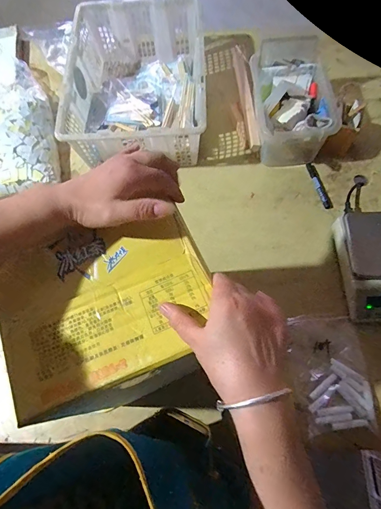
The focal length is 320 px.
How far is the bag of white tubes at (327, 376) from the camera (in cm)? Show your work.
Edge pixels: (322, 316), (339, 431)
Actual size ≈ 24.1 cm
Size in the image = √((339 − 322)² + (431 − 316)²) = 116 px
Distance = focal length × actual size / size in the image = 320 × 24.1 / 116 = 66.5 cm
